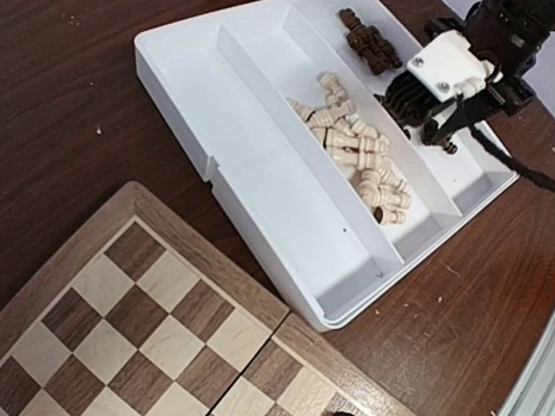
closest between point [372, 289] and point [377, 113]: Point [372, 289].
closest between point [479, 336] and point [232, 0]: Point [479, 336].
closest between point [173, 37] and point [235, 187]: Point [235, 187].
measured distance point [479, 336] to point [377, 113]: 0.220m.
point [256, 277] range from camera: 0.288m.
